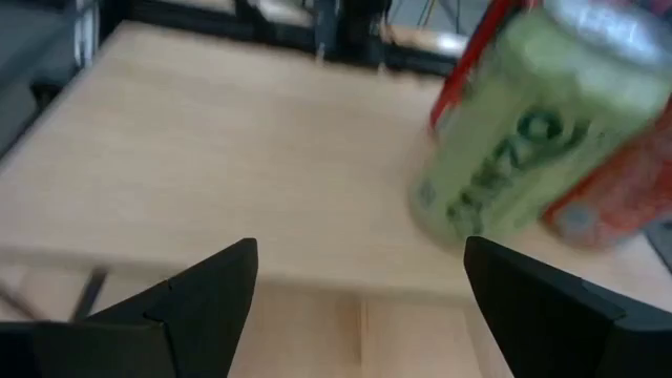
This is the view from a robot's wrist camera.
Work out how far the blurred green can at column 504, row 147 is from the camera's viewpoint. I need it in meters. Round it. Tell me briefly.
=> The blurred green can at column 504, row 147 is at a depth of 0.14 m.
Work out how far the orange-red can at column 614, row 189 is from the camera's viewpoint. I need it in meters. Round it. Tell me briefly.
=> The orange-red can at column 614, row 189 is at a depth of 0.19 m.
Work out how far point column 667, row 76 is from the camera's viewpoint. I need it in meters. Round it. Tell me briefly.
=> Point column 667, row 76 is at a depth of 0.12 m.
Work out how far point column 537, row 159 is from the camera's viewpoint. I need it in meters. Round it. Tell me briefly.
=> Point column 537, row 159 is at a depth of 0.14 m.
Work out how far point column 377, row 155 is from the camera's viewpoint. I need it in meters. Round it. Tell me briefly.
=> Point column 377, row 155 is at a depth of 0.24 m.
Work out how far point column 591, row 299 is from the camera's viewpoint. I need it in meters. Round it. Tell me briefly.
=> Point column 591, row 299 is at a depth of 0.06 m.
